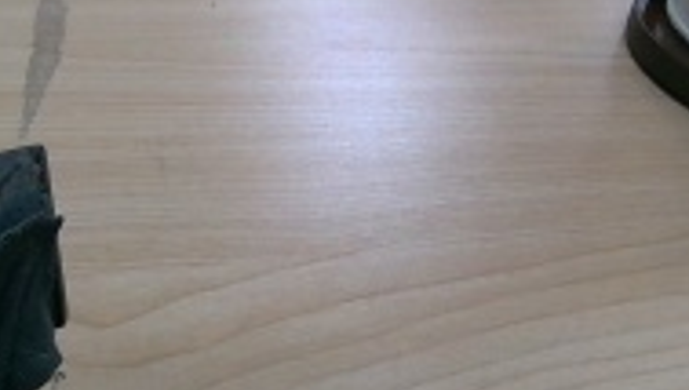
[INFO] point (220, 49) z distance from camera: 248 mm
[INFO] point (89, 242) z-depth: 181 mm
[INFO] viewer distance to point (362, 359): 164 mm
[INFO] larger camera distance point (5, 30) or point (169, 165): Point (5, 30)
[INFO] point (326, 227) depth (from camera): 192 mm
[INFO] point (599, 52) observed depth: 272 mm
